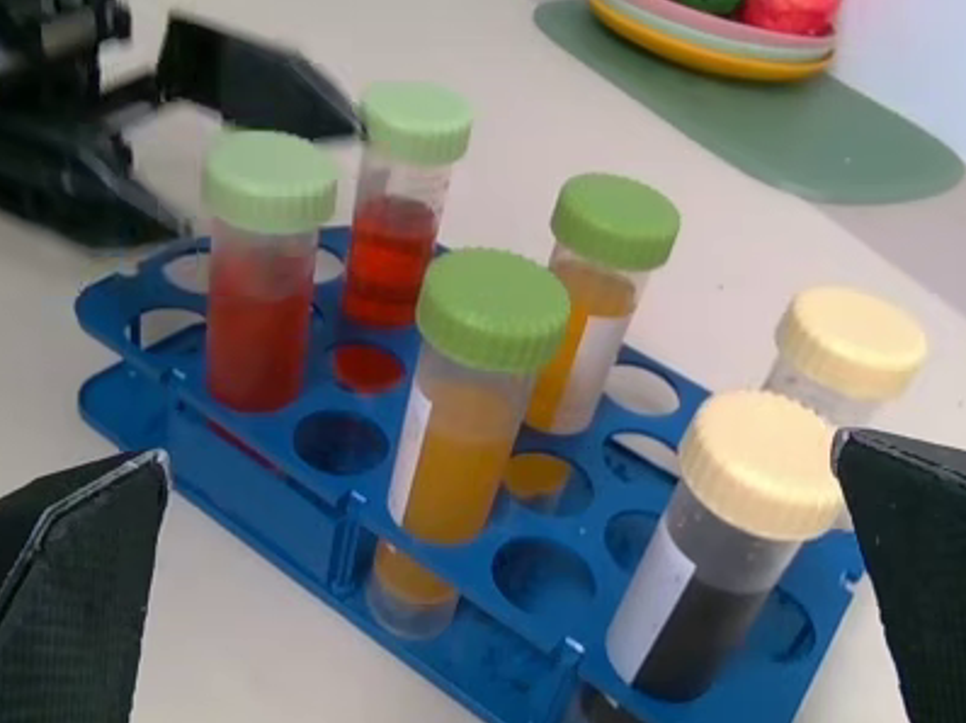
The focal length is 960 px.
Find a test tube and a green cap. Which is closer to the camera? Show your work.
Test tube: pixel (270, 188), depth ≈ 22.8 cm
Green cap: pixel (491, 309), depth ≈ 20.3 cm
Depths: 20.3 < 22.8
Closer: green cap
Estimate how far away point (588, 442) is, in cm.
28.7
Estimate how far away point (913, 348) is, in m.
0.220
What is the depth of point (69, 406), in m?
0.315
